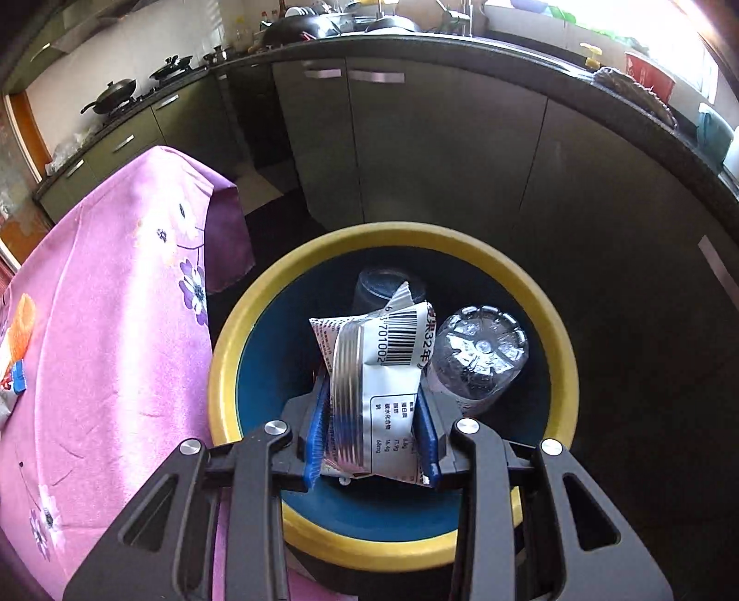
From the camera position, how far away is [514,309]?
184 millimetres

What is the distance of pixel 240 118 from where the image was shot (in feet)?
3.61

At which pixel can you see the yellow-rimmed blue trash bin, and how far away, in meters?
(222,365), 0.161 meters

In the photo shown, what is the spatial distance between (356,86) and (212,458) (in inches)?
23.96

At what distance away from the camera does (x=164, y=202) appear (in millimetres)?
222

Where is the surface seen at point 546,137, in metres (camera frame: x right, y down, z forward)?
(0.216, -0.202, 0.248)

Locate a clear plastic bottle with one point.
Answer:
(481, 352)

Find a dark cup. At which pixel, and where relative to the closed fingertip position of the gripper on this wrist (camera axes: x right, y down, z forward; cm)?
(379, 285), offset (0.8, -5.2, 8.3)

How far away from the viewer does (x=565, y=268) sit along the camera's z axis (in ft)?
1.12

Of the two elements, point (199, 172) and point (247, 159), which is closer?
point (199, 172)

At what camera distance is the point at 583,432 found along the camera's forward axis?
46.3 cm

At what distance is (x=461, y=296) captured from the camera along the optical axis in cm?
21.7

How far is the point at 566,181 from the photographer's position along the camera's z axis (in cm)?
26.5

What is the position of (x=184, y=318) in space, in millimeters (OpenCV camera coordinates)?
(-150, 11, 201)

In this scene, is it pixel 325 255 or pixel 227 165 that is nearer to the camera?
pixel 325 255

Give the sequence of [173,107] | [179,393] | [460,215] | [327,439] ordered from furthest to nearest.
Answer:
[173,107] → [460,215] → [179,393] → [327,439]

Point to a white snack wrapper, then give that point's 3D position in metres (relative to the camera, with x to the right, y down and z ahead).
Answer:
(384,365), at (0.006, 0.022, 0.100)

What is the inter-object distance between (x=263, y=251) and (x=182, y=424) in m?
1.07

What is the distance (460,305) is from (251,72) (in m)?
1.10

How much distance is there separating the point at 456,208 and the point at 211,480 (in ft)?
1.65

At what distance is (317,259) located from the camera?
213mm
